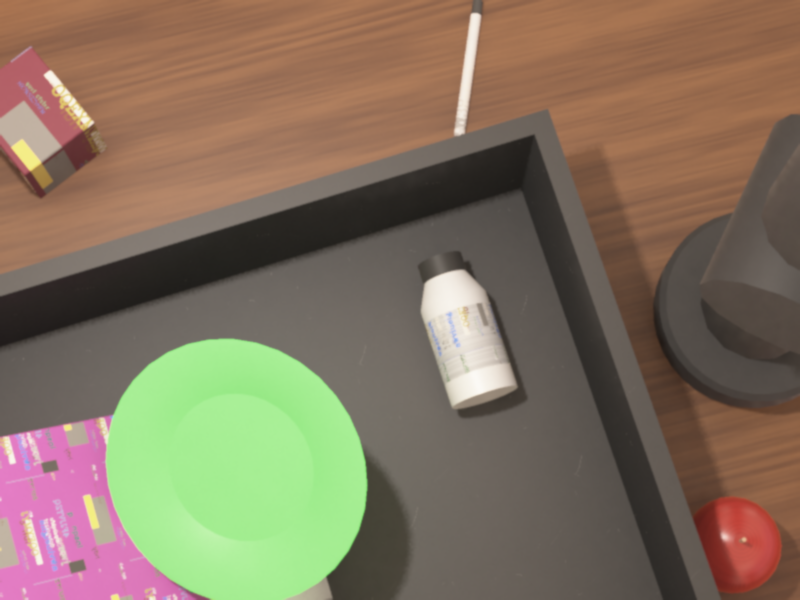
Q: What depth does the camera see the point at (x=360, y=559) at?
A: 1130 mm.
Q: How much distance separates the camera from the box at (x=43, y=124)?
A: 1138 mm.
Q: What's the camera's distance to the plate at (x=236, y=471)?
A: 1047 mm.
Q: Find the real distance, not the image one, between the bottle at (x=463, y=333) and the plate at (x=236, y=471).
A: 175 mm.
